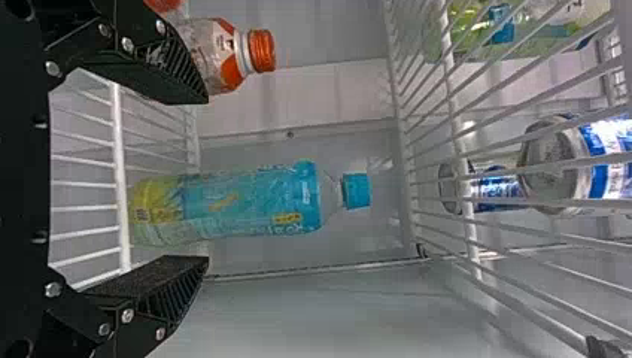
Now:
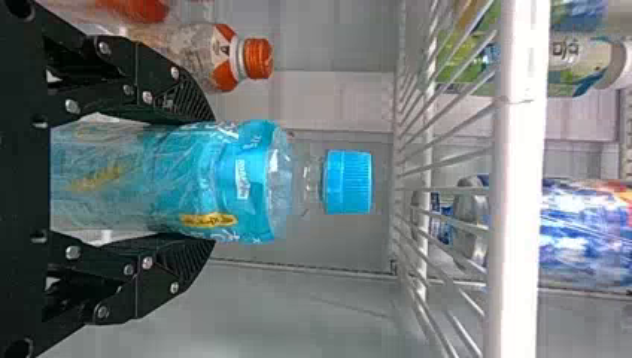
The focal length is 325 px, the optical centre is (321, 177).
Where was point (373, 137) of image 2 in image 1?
[375, 125]
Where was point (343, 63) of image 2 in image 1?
[333, 55]
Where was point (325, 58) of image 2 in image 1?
[314, 53]
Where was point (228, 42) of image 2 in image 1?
[231, 36]
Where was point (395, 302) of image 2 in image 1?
[443, 279]
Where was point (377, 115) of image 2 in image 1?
[374, 102]
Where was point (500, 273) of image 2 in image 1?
out of view
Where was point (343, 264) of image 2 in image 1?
[367, 258]
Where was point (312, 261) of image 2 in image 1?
[334, 260]
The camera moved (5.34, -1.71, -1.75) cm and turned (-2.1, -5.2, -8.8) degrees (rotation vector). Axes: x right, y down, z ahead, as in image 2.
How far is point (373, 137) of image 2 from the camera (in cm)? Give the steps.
In image 1: (375, 125)
Lens distortion: small
With the camera's turn undone = (375, 125) rotated by (2.1, 5.2, 8.8) degrees = (415, 123)
Disparity in x = 415 - 373 = 42 px
Pixels from centre = 415 - 321 = 94 px
Depth = (focal length * move right - pixels from centre * move ahead) / disparity = (325 * 5.34 - 94 * (-1.75)) / 42 = (1735.5 - (-164.5)) / 42 = 1900 / 42 = 45.2 cm
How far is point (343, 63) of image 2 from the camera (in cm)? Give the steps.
In image 1: (333, 55)
Lens distortion: small
With the camera's turn undone = (333, 55) rotated by (2.1, 5.2, 8.8) degrees = (383, 46)
Disparity in x = 383 - 343 = 40 px
Pixels from centre = 383 - 321 = 62 px
Depth = (focal length * move right - pixels from centre * move ahead) / disparity = (325 * 5.34 - 62 * (-1.75)) / 40 = (1735.5 - (-108.5)) / 40 = 1844 / 40 = 46.1 cm
